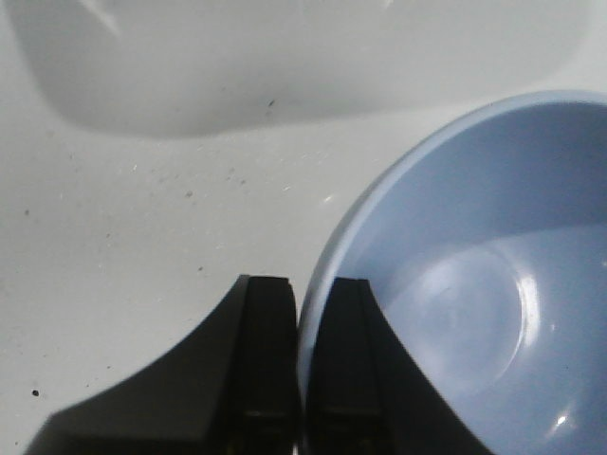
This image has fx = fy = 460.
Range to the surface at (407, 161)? around 128mm
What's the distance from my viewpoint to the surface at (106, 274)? around 220mm
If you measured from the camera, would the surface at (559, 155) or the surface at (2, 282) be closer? the surface at (559, 155)
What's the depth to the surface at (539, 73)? around 235mm
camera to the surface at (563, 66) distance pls around 236mm
